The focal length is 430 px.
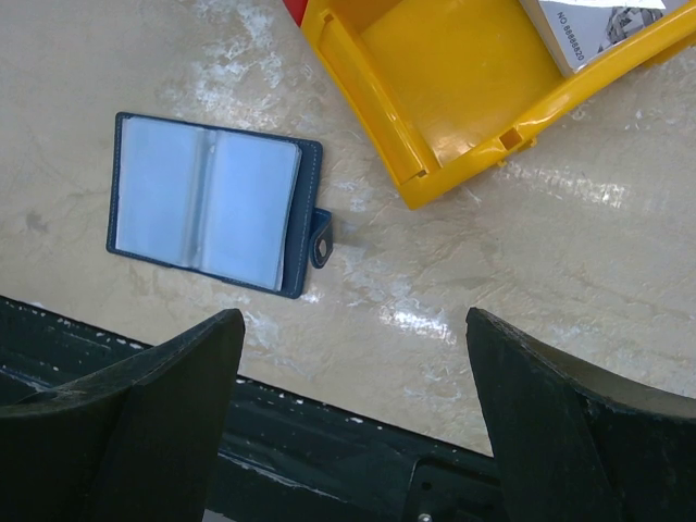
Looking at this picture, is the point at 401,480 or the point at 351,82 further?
the point at 401,480

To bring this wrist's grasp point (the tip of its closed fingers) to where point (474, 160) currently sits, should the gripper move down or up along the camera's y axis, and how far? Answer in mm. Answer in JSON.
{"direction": "up", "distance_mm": 63}

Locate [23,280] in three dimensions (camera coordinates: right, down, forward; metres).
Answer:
(-0.279, 0.010, 0.353)

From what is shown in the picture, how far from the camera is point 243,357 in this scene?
0.31 m

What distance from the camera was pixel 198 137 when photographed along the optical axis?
0.932ft

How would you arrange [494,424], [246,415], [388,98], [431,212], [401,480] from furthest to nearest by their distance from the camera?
[246,415], [401,480], [431,212], [388,98], [494,424]

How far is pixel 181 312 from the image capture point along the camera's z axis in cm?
31.8

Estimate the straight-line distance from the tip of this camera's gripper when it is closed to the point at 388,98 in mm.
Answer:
125

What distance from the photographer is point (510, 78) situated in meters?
0.24

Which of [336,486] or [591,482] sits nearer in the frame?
[591,482]

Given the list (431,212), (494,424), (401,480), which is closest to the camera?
(494,424)

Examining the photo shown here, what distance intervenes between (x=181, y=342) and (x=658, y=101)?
0.26 meters

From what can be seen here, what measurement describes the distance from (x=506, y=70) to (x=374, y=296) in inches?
6.07

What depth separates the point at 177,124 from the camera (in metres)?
0.29

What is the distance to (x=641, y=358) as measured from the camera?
24.5cm

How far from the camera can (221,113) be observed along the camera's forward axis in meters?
0.29

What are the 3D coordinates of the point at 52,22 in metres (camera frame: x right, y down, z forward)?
(-0.223, -0.180, 0.311)

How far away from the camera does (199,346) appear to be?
0.357ft

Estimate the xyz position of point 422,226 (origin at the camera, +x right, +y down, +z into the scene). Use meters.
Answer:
(0.041, -0.025, 0.266)

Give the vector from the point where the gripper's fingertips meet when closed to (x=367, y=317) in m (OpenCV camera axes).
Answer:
(0.008, 0.015, 0.134)

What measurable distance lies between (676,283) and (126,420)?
272 millimetres

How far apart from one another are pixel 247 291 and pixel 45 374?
0.21 meters

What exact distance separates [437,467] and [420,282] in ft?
0.41

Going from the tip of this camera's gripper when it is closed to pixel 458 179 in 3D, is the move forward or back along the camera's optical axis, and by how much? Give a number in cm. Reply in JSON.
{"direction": "forward", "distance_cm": 4.4}

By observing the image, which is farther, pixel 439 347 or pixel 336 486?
pixel 336 486

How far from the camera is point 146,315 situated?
32.7cm

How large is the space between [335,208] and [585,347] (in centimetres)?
17.4
